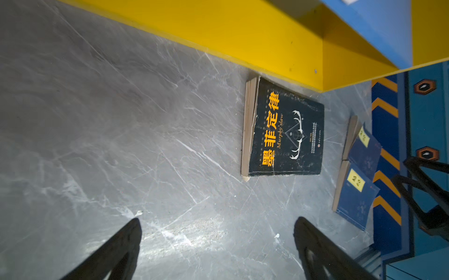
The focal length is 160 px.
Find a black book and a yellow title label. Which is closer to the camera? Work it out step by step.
Black book: pixel (284, 118), depth ~ 28.9 cm
Yellow title label: pixel (354, 179), depth ~ 42.4 cm
Depths: 28.9 < 42.4
Answer: black book
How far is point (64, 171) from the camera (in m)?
0.152
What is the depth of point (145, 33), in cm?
19.1
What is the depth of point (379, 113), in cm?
57.1
